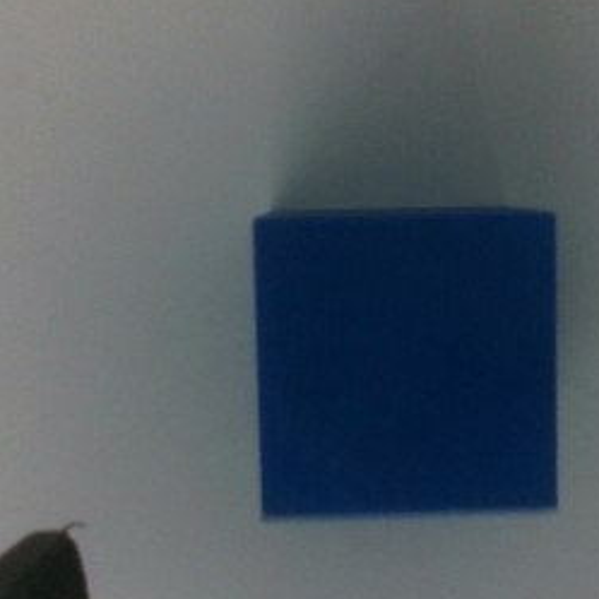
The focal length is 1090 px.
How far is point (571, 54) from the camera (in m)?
0.218
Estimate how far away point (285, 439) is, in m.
0.184
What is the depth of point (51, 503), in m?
0.227
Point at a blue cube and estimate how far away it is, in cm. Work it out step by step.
Pixel: (400, 292)
Opposite edges: (405, 210), (405, 511)
Apparent size = 511 - 210 = 301 px
Real size: about 5.1 cm
Depth = focal length * real size / apparent size = 1090 * 5.1 / 301 = 18.5 cm
